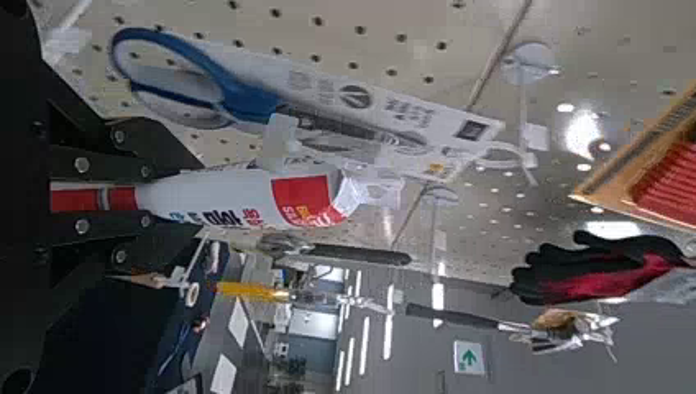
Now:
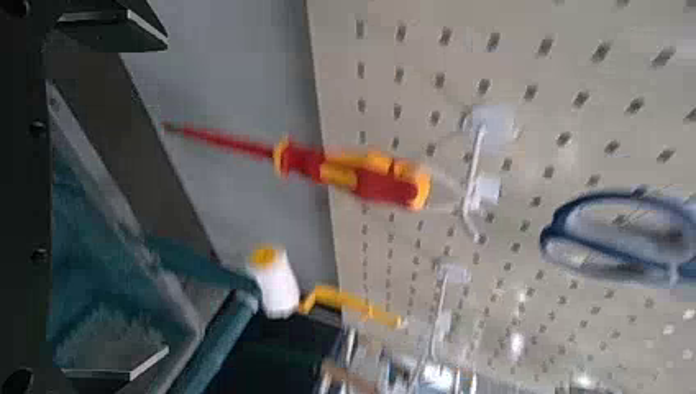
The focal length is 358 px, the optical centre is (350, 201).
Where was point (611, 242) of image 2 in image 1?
[165, 86]
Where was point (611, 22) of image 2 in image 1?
out of view
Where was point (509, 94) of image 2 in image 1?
out of view
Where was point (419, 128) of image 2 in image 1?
out of view
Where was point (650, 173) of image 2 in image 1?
[274, 32]
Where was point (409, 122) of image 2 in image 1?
out of view
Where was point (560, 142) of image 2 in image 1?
out of view
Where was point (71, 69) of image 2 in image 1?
out of view
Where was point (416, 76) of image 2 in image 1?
out of view
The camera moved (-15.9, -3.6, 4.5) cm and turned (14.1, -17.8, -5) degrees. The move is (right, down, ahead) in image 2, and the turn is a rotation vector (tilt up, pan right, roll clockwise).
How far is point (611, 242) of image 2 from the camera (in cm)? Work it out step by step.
Match in image 1: (165, 86)
Lens distortion: small
Without the rotation = (165, 86) rotated by (-14.1, 17.8, 5) degrees = (301, 176)
Parallax in x = 301 - 611 = -310 px
Pixels from centre = 301 - 350 = -49 px
Depth = (focal length · move right - pixels from centre · move ahead) / parallax = (358 · (-15.9) - (-49) · 4.5) / (-310) = (-5692.2 - (-220.5)) / (-310) = -5471.7 / (-310) = 17.7 cm
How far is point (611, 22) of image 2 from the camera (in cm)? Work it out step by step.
Match in image 1: out of view, so can't triangulate
Estimated depth ≈ 18.7 cm
